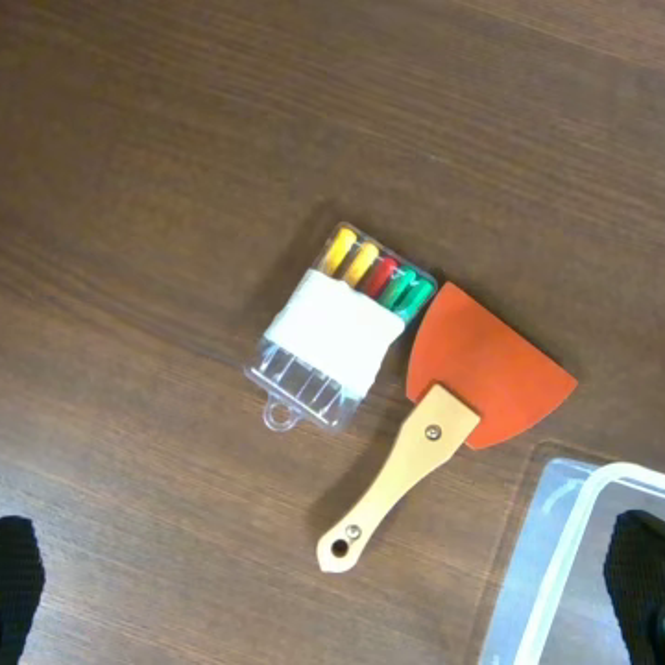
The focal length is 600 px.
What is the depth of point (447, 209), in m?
0.380
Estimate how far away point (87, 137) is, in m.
0.398
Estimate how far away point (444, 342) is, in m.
0.362
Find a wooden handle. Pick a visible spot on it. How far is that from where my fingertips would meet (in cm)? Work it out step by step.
Where the fingertips would meet: at (322, 546), depth ≈ 9.5 cm
Wooden handle: at (440, 423), depth ≈ 35.7 cm
Forward = object depth − fingertip depth = 35.7 − 9.5 = 26.2 cm
Right of the fingertips ≈ 6.7 cm
Down from the fingertips ≈ 1.9 cm
Total distance = √(forward² + right² + down²) = √(26.2² + 6.7² + 1.9²) = 27.1 cm
